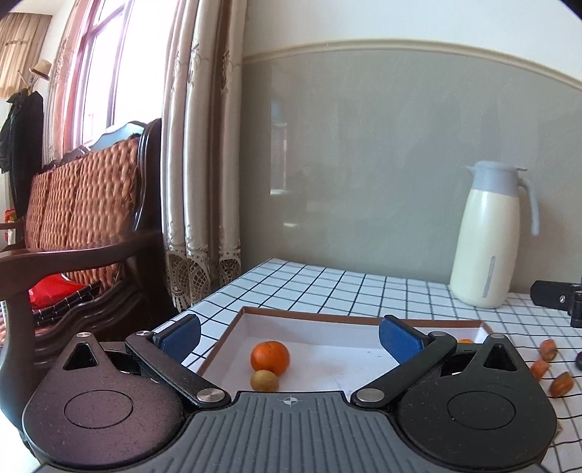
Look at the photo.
What's the range from the camera to the tray at pixel (233,328)? (Unit: cm) Tell me briefly.

About 30.6 centimetres from the camera.

I want to know how far the surface at (300,126) is from the camera. (Unit: cm) Tell me briefly.

Roughly 61.2 centimetres.

Compared with the surface at (388,393), is the surface at (136,181) farther from the camera? True or false?

true

How far from the tray at pixel (233,328) is the surface at (207,293)? (Unit: cm) Tell me briefly.

37.7 centimetres

Range to the surface at (502,356)? (Unit: cm) Tell me briefly.

Somewhere near 7.0 centimetres.

Between the surface at (508,356) and the surface at (207,293), what's closest to the camera? Tell me briefly.

the surface at (508,356)

What is the distance between the surface at (300,126) and the surface at (502,356), measured point to point? (Unit: cm) Tell me briefly.

Somewhere around 64.3 centimetres.

